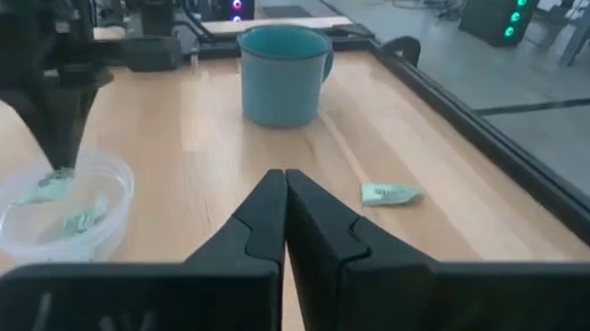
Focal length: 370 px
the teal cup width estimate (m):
0.10
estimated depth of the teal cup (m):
0.41
